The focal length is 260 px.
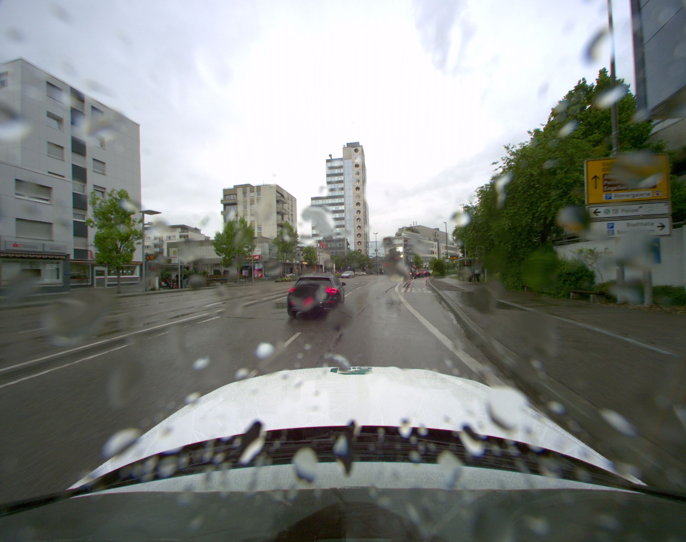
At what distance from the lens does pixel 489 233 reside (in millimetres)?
18123

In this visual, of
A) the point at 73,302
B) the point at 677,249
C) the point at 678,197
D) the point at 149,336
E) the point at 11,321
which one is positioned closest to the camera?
the point at 149,336

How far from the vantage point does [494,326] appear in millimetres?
6208

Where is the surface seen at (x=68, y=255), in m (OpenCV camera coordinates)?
(-22.69, -1.10, 20.89)

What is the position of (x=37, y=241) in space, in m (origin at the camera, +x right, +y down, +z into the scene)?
(-22.84, -2.01, 18.92)

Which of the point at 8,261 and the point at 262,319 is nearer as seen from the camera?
the point at 262,319

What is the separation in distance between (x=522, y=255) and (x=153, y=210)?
2627 cm

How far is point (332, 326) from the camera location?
24.4ft

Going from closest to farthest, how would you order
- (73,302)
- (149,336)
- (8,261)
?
(149,336) → (73,302) → (8,261)

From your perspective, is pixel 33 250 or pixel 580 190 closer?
pixel 580 190

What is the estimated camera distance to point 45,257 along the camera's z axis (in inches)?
766

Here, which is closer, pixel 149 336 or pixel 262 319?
pixel 149 336

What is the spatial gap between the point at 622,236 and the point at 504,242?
25.9ft

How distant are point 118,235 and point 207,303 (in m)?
12.8

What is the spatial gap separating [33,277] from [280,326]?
2471 cm

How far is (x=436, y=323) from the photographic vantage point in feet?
24.1

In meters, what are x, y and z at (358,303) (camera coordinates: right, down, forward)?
(0.50, 1.57, 11.90)

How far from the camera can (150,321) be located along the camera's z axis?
7.63 meters

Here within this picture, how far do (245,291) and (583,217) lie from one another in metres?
19.6

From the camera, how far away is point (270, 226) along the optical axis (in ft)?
213

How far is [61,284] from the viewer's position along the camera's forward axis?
799 inches

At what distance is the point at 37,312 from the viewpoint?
32.1 ft

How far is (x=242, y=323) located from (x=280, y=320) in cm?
107
